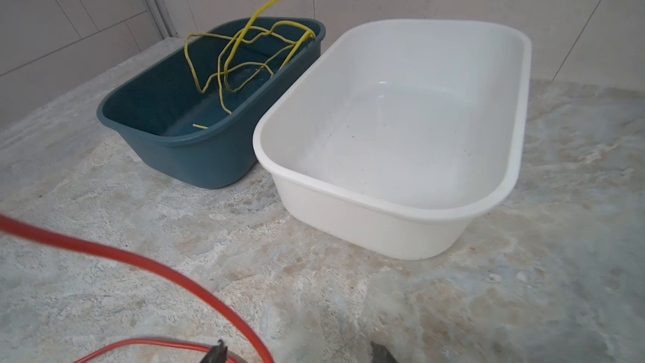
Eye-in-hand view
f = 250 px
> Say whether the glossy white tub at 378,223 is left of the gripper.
No
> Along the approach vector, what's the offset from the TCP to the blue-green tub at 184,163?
Something like 14.8 cm.
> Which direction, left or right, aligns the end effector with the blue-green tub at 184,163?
Left, judging by the image.
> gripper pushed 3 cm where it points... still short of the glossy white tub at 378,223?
Yes
